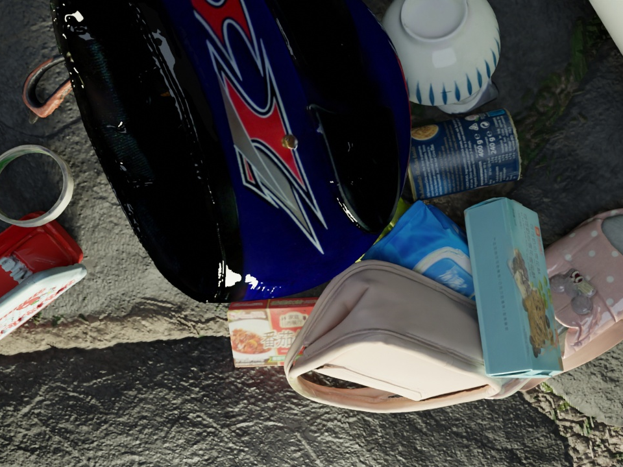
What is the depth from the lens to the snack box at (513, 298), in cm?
59.4
